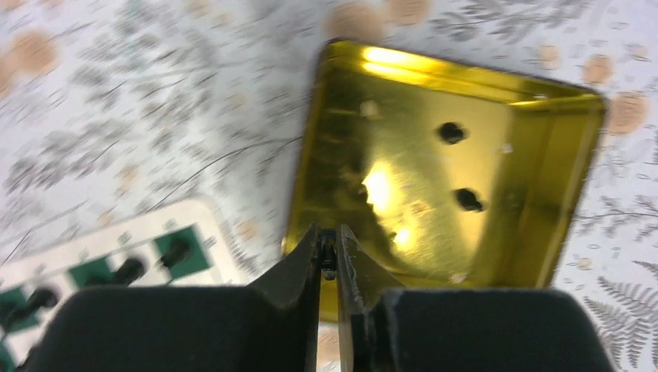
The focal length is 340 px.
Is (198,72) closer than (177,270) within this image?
Yes

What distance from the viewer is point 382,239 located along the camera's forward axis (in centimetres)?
25.4

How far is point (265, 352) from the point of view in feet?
0.116

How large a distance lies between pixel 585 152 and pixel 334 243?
0.574ft

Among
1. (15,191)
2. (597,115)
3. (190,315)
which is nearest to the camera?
(190,315)

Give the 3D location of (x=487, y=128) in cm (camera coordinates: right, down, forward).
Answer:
(11.1, -4.4, 23.7)

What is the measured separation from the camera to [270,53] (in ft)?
0.762

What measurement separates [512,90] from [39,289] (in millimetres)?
386

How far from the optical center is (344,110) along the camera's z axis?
0.235 m

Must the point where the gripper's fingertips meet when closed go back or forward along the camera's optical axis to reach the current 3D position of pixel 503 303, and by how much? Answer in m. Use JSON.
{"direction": "back", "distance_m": 0.116}

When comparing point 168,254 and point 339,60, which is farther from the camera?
point 168,254

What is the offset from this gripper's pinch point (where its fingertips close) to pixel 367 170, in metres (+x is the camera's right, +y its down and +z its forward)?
(0.026, -0.032, 0.094)

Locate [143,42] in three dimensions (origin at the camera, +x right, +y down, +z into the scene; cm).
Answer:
(-13.1, -10.3, 23.1)

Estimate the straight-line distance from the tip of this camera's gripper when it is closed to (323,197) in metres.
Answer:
0.099

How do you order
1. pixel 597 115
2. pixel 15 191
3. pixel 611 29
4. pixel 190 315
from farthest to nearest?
pixel 15 191
pixel 611 29
pixel 597 115
pixel 190 315

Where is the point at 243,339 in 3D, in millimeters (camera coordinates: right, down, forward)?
(-8, 14, 31)

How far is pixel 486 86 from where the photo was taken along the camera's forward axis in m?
0.228

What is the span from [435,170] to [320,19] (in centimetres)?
13.2

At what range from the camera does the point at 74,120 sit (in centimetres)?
24.0

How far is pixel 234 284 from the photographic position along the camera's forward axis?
0.865ft

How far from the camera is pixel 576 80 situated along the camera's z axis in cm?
23.6

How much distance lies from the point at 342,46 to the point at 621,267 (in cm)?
27.7

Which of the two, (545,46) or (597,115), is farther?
(545,46)

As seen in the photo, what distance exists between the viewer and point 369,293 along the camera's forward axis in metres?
0.074

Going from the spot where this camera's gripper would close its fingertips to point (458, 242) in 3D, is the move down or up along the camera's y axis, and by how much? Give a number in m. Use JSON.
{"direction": "down", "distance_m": 0.021}

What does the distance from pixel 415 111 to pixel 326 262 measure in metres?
0.160

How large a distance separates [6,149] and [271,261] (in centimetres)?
21.1
